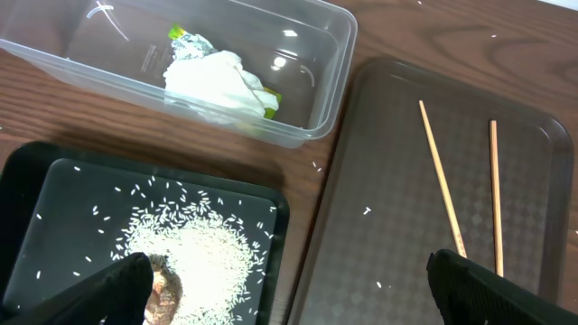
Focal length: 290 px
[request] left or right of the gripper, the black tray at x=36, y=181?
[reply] Left.
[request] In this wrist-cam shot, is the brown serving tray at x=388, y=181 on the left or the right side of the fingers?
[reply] Right.
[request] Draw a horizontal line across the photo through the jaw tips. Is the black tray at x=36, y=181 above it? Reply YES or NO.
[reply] YES.
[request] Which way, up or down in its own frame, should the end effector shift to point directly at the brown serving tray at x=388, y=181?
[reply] Down.
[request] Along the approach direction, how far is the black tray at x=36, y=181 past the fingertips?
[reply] 7.5 inches.
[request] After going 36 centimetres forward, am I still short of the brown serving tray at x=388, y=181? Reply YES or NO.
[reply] NO.
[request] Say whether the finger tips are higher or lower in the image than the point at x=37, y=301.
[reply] Higher.
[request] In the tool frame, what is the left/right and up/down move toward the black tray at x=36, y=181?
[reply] 10.4 inches to the left, then 3.1 inches down.
